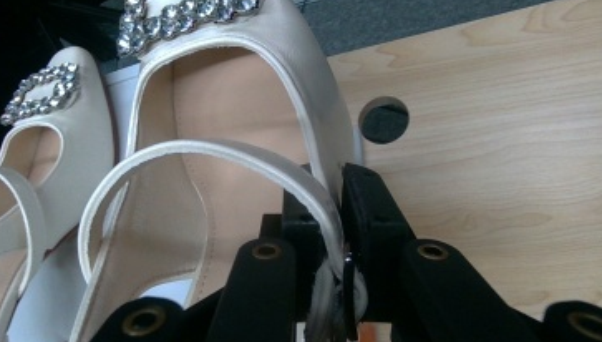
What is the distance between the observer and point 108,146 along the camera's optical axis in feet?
0.76

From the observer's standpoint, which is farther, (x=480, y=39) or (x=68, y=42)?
(x=68, y=42)

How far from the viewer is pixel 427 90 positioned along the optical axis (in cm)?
35.1

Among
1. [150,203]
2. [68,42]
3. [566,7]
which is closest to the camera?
[150,203]

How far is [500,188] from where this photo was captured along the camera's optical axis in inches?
12.12

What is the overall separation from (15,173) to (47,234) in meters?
0.04

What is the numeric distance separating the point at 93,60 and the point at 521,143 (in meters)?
0.34

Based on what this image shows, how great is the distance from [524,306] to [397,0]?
1.00m

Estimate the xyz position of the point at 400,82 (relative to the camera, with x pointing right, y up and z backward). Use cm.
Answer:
(9.9, 8.8, -36.3)

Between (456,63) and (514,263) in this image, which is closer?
(514,263)

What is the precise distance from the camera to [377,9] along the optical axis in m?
1.09

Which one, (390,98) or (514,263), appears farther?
(390,98)

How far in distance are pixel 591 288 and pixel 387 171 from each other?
177mm

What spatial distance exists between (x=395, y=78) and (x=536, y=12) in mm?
134

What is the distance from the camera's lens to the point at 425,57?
36.0cm

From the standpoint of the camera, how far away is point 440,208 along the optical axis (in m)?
0.32

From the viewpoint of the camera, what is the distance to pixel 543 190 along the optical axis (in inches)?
11.66

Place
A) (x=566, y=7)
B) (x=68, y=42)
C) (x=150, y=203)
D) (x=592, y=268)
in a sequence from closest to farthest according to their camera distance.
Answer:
(x=150, y=203)
(x=592, y=268)
(x=566, y=7)
(x=68, y=42)

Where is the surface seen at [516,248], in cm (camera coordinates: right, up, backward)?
(17.4, -6.2, -29.2)

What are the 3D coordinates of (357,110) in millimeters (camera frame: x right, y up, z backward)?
(57, 62, -372)

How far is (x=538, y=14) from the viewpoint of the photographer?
1.088 feet

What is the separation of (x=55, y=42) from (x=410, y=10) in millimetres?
1198

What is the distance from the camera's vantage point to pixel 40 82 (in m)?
0.23
